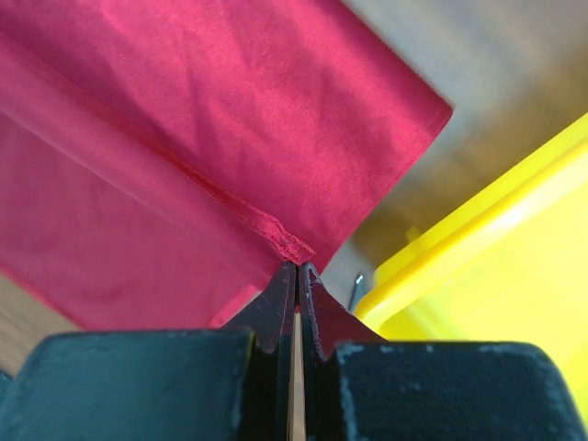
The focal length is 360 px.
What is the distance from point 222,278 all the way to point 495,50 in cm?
20.4

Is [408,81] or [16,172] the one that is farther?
[16,172]

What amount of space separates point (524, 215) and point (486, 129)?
0.228 feet

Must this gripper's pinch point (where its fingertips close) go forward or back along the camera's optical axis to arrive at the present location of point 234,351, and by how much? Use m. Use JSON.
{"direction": "back", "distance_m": 0.116}

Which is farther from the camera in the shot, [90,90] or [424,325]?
[424,325]

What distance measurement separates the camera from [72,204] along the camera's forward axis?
23.8cm

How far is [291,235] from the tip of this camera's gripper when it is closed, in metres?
0.068

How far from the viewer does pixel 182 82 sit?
198 millimetres

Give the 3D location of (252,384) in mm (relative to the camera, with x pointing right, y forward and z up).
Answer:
(-5, 40, -17)

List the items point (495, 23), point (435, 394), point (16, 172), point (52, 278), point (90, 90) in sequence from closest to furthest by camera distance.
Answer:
point (435, 394)
point (495, 23)
point (90, 90)
point (16, 172)
point (52, 278)

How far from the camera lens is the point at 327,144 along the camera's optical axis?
20.0 cm

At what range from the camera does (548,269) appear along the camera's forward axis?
21.8 cm

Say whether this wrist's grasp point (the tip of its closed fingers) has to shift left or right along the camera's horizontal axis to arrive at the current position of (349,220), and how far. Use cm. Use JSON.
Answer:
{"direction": "right", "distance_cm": 3.0}

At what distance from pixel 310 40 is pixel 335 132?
0.048 m

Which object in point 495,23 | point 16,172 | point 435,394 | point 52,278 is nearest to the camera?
point 435,394

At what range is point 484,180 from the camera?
0.661 ft

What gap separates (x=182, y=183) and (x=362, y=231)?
4.35 inches

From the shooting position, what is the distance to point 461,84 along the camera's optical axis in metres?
0.186

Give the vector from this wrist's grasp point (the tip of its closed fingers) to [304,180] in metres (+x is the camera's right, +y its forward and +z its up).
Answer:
(0.003, 0.058, 0.044)

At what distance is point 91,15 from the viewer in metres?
0.191

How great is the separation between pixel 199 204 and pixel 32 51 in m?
0.124

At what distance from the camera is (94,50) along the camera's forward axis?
0.645 feet

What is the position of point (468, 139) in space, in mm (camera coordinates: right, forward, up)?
(90, 195, 47)

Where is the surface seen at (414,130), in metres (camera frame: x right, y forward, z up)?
(0.061, 0.194, 0.052)

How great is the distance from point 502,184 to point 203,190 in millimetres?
162

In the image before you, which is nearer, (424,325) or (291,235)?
(291,235)

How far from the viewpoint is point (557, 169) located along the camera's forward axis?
137 mm
